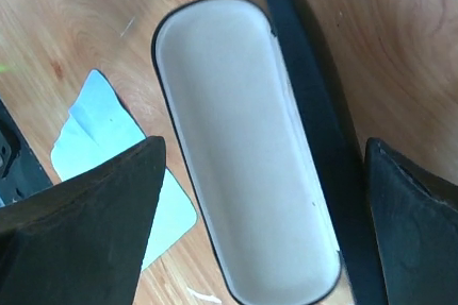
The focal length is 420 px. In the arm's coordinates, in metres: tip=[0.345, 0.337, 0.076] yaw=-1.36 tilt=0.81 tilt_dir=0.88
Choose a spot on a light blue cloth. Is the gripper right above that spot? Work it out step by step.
Light blue cloth: pixel (98, 131)
Spot straight below the gripper: (335, 108)
Error right in the picture ≈ -0.201 m
Error up in the picture ≈ -0.054 m
Picture right, in the arm's axes = (cos(yaw), sin(yaw)) = (cos(-1.36), sin(-1.36)) = (0.209, -0.978)
Picture up, in the arm's axes = (-sin(yaw), cos(yaw)) = (0.978, 0.209)
Move = error right × picture right + error up × picture up = -0.201 × (0.209, -0.978) + (-0.054) × (0.978, 0.209) = (-0.095, 0.185) m
New position = tip + move = (0.345, 0.337) + (-0.095, 0.185) = (0.250, 0.522) m
Distance to move = √((-0.095)² + 0.185²) = 0.208 m
Lined up (within 0.02 m)? 0.208 ≥ 0.02, so no
